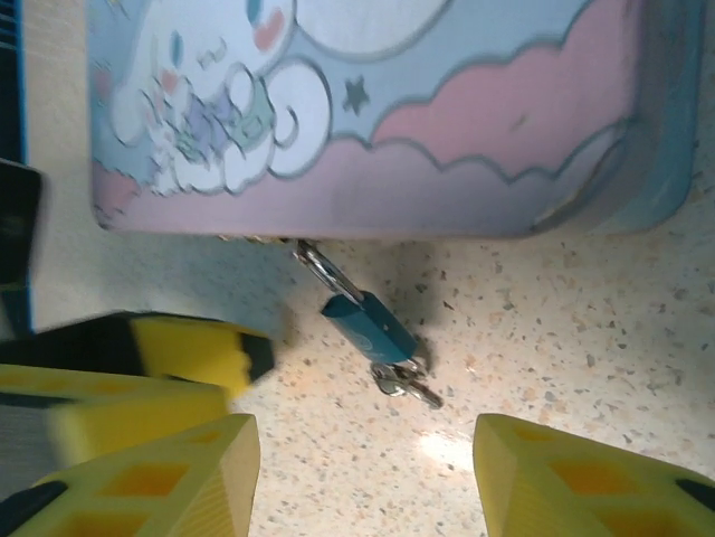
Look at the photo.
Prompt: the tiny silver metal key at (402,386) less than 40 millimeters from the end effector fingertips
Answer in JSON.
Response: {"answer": false}

